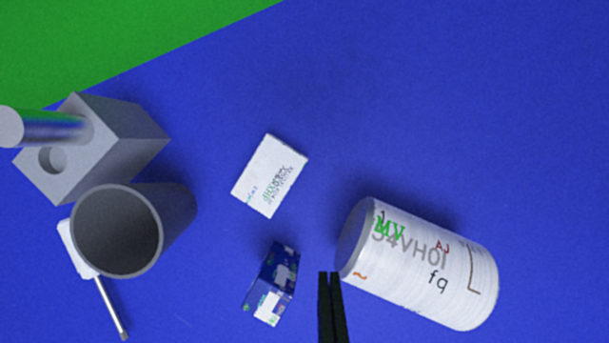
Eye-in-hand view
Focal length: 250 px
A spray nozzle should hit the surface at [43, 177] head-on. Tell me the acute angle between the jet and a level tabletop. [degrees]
89

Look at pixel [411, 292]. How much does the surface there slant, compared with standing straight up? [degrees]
73

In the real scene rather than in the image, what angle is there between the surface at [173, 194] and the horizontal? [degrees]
81

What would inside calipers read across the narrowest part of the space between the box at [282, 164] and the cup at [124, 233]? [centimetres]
4.2

